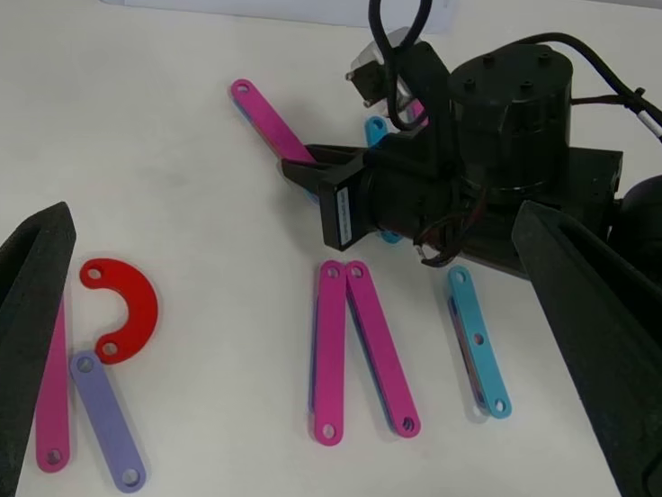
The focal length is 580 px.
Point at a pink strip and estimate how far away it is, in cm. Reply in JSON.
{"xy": [334, 284], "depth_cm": 41.8}
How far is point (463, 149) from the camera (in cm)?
31.5
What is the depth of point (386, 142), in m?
0.380
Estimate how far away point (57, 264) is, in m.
0.111
